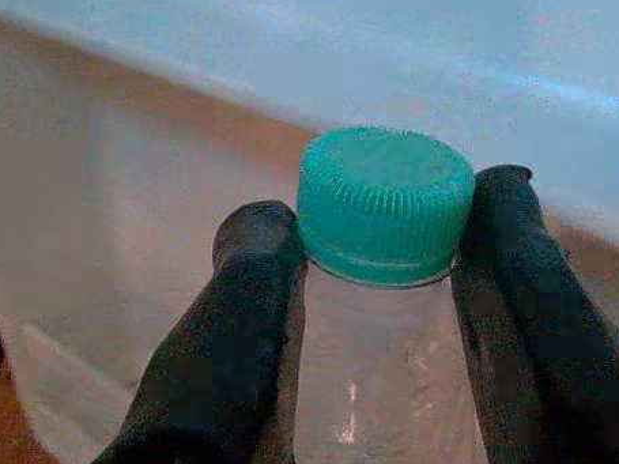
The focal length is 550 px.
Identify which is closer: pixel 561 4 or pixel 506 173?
pixel 506 173

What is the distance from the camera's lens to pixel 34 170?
12.07 inches

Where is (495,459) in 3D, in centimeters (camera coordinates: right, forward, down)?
(2.5, 7.4, 3.0)

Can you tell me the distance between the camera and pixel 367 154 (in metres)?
0.10

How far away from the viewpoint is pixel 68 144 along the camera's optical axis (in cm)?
31.1

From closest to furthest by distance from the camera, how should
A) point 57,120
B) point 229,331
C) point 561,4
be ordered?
1. point 229,331
2. point 561,4
3. point 57,120

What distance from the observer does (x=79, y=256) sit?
35.5 centimetres

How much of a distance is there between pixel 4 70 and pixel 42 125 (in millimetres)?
36

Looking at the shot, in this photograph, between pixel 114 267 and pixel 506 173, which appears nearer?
pixel 506 173

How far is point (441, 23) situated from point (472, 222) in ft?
0.32

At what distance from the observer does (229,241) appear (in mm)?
88

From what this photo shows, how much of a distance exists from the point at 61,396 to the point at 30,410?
0.088ft

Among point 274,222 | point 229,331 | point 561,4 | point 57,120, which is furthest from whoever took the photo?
point 57,120

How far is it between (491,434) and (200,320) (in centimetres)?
4.3

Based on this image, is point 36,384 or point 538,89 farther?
point 36,384

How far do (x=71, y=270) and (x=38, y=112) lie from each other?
4.32 inches

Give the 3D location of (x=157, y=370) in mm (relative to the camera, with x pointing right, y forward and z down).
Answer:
(-17, 65, 16)

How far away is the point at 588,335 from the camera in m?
0.06

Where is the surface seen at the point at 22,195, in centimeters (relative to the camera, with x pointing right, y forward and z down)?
(-15.8, 30.9, -2.1)

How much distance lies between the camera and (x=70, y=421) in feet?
1.16

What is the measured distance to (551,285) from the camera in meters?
0.07

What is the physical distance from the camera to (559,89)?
152 millimetres

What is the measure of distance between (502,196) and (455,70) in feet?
0.30
